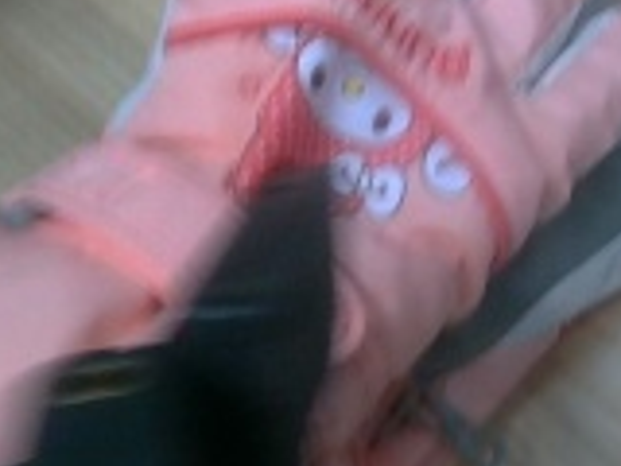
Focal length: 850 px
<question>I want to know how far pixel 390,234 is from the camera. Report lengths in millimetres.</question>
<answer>159mm</answer>
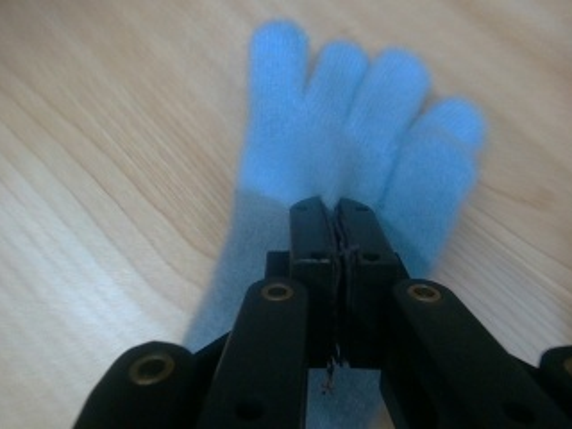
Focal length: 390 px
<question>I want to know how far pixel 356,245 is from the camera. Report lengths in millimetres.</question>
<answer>81mm</answer>
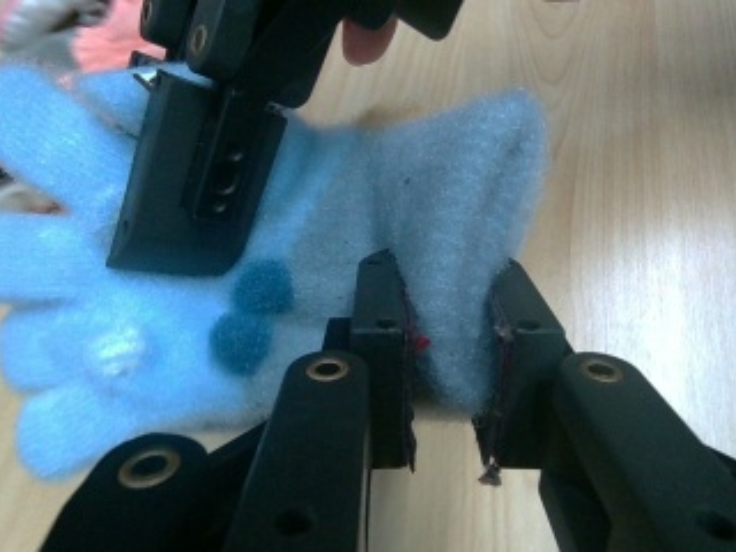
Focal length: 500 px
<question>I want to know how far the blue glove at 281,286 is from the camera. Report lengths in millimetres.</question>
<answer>102mm</answer>
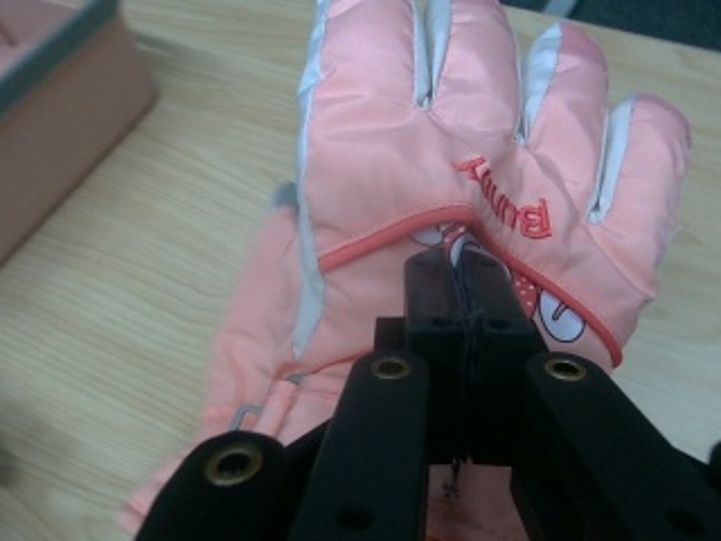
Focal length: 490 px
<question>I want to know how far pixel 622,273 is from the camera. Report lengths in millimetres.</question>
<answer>132mm</answer>
